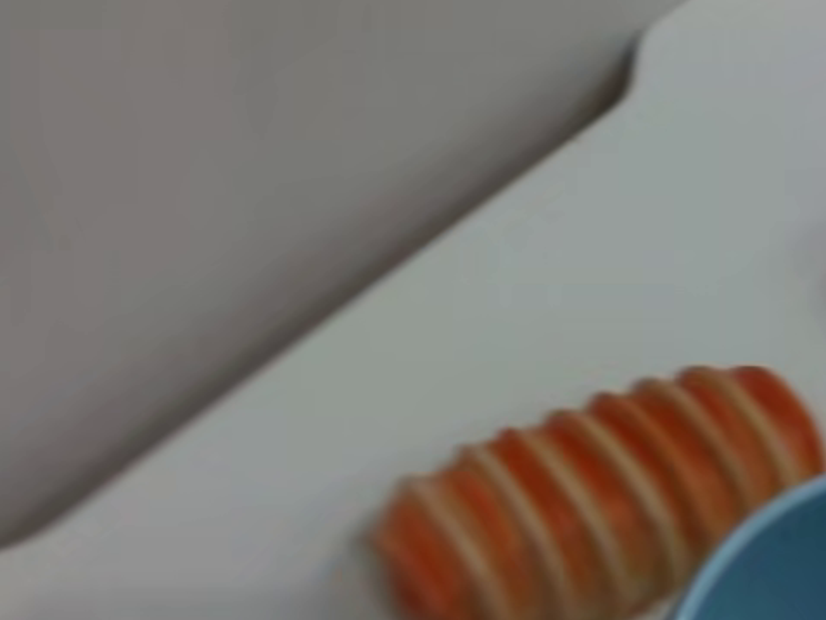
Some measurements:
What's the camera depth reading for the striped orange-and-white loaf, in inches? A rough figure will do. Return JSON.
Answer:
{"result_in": 12}
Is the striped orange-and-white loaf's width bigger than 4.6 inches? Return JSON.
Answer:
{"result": false}
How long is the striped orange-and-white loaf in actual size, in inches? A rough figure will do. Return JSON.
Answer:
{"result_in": 5}
